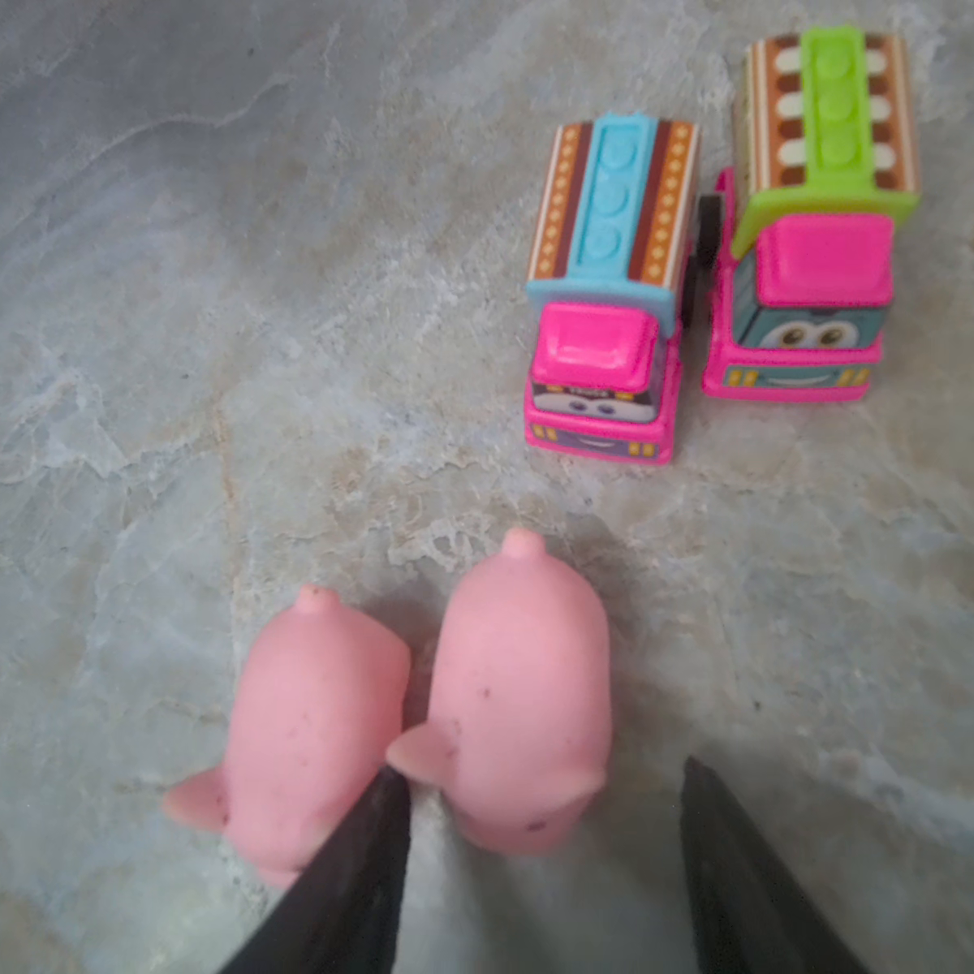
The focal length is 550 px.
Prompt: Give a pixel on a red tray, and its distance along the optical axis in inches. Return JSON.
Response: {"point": null, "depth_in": null}

Prompt: Estimate how far from the lens the loose pig at <320, 725> is. Answer in inches. Round it. Return JSON.
Response: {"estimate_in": 4}

